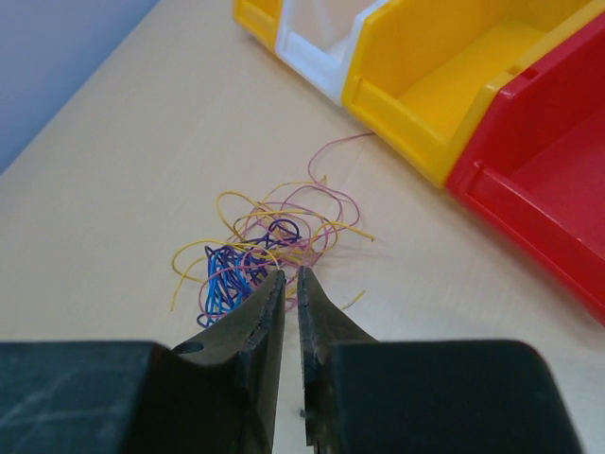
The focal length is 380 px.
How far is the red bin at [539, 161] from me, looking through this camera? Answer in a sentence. It's about 0.250 metres away.
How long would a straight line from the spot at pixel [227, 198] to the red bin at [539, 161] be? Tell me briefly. About 0.249 metres apart.
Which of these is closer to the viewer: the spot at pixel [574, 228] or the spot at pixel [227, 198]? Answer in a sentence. Pretty sure it's the spot at pixel [574, 228].
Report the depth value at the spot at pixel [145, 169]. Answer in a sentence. It's 0.411 metres away.
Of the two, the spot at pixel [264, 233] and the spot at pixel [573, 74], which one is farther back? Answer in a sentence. The farther one is the spot at pixel [264, 233].
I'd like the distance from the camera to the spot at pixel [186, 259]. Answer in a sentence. The camera is 0.325 metres from the spot at pixel [186, 259].
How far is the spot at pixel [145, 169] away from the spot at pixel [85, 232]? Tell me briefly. 0.091 metres or so.
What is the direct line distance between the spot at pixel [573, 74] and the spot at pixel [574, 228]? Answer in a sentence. That's roughly 0.096 metres.
